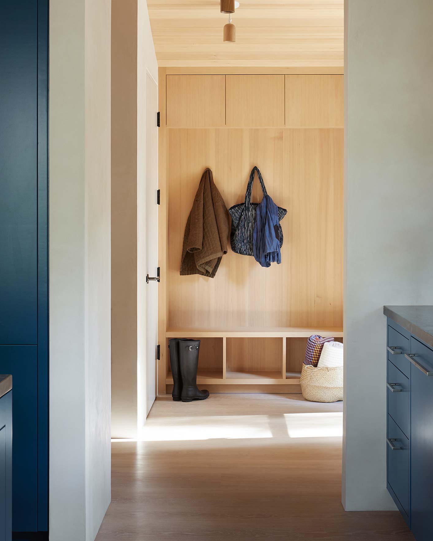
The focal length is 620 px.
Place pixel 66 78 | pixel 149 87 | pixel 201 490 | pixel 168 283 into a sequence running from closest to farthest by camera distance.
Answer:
1. pixel 66 78
2. pixel 201 490
3. pixel 149 87
4. pixel 168 283

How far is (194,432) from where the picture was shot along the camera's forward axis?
387 cm

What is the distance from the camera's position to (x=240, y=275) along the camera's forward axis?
5.07 m

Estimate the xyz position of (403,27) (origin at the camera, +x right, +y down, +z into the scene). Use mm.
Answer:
(826, -1069, 2665)

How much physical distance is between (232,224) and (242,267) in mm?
378

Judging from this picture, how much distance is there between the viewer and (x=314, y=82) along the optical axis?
15.6 ft

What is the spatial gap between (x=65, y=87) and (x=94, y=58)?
0.79 ft

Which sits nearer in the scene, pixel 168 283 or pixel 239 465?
pixel 239 465

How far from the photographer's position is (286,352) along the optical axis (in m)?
5.10

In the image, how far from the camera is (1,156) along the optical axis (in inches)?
89.9

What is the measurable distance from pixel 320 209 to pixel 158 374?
1852mm

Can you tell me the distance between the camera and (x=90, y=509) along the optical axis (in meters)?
2.42

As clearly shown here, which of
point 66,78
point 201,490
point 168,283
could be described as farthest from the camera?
point 168,283

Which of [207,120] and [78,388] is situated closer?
[78,388]

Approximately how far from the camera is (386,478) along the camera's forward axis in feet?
9.00

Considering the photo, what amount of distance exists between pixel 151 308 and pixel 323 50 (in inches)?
89.1

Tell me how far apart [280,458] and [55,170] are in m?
2.03

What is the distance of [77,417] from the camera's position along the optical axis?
233 centimetres

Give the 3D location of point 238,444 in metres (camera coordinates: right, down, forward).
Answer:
(0.13, 1.01, 3.65)

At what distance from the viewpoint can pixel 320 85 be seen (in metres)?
4.76

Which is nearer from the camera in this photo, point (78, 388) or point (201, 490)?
point (78, 388)

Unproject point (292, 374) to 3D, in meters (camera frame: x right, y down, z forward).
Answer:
(0.60, 0.83, 4.98)

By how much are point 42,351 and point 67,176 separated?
2.14 ft
